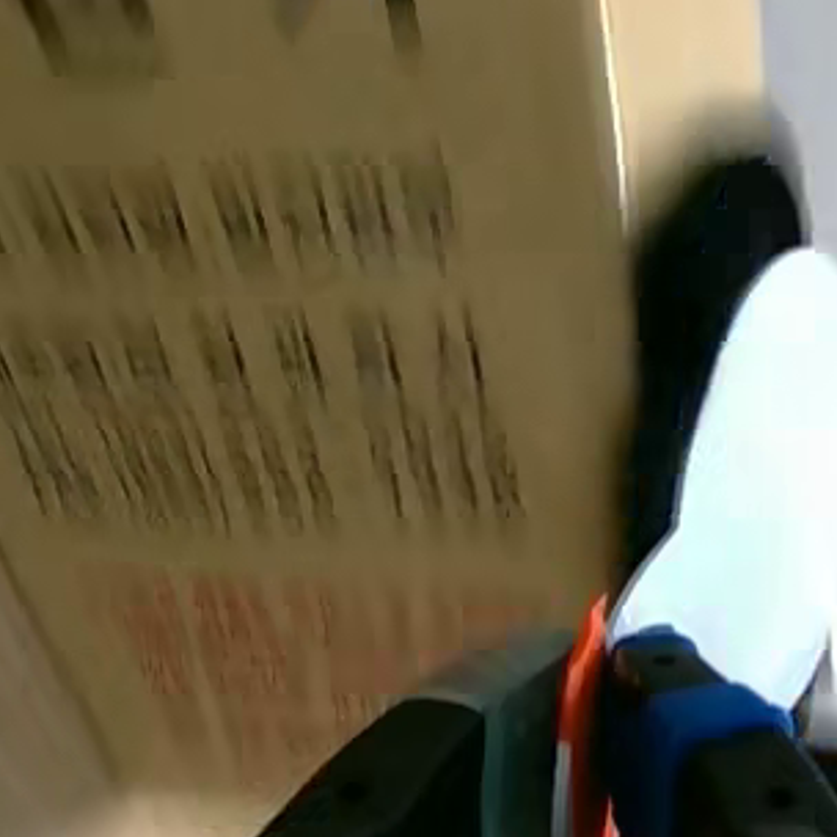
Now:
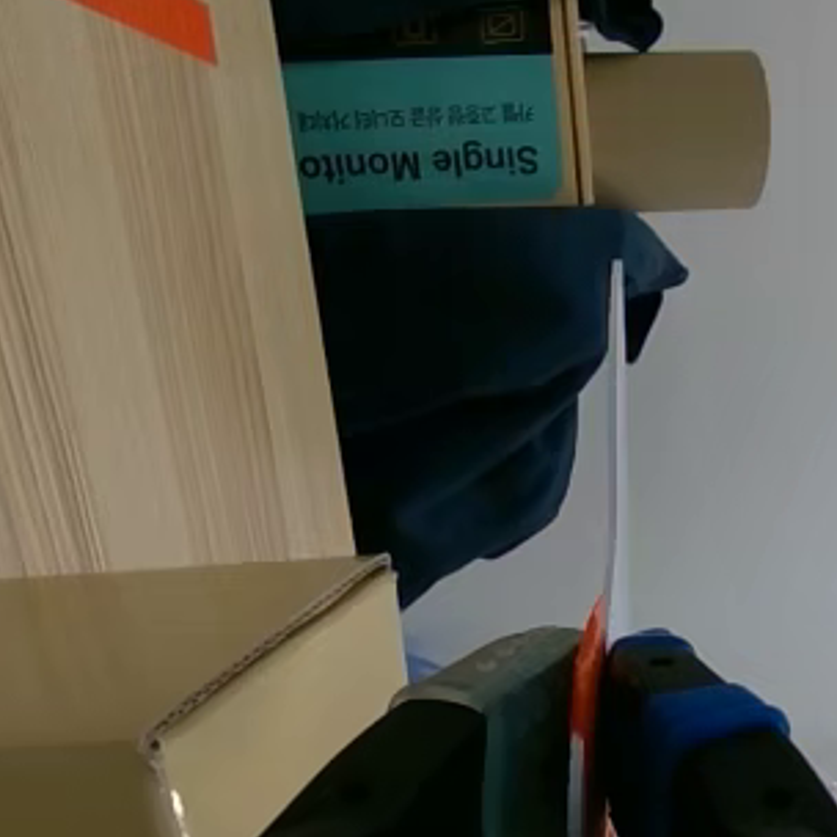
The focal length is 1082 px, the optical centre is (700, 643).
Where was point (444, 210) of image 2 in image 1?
out of view
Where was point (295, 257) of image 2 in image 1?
out of view
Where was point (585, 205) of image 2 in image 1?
out of view
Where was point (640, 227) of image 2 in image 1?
out of view
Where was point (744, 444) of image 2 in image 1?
out of view
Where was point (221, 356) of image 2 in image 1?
out of view
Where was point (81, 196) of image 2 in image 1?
out of view
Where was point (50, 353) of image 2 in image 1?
out of view
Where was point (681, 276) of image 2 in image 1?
out of view
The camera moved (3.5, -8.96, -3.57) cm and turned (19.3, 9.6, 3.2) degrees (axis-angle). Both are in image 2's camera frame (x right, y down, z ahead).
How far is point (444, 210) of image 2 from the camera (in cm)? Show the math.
Match in image 1: out of view, so can't triangulate
Estimated depth ≈ 48.8 cm
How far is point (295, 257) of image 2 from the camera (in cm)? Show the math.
Match in image 1: out of view, so can't triangulate
Estimated depth ≈ 43.5 cm
